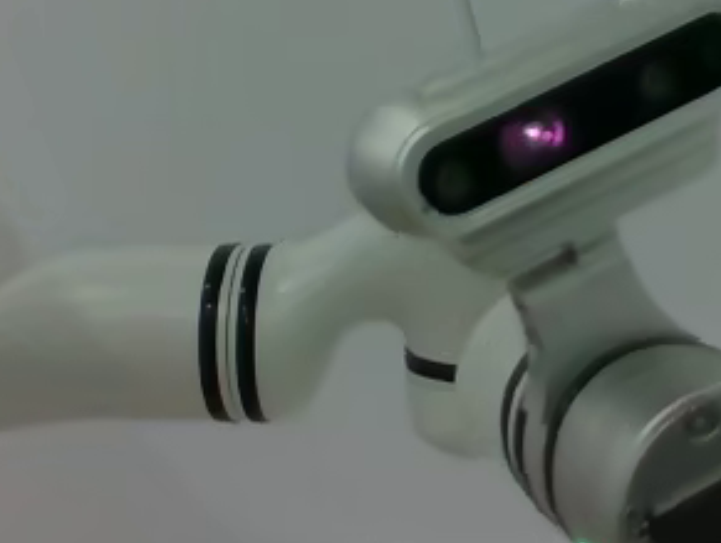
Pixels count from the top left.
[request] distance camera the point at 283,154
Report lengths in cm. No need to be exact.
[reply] 76 cm
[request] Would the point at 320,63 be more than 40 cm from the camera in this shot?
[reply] Yes
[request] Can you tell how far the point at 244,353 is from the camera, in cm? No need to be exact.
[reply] 46 cm
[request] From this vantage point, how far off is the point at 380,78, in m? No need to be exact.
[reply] 0.75 m
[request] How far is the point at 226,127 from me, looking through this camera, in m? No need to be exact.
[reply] 0.75 m
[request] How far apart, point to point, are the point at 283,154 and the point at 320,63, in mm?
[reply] 50 mm
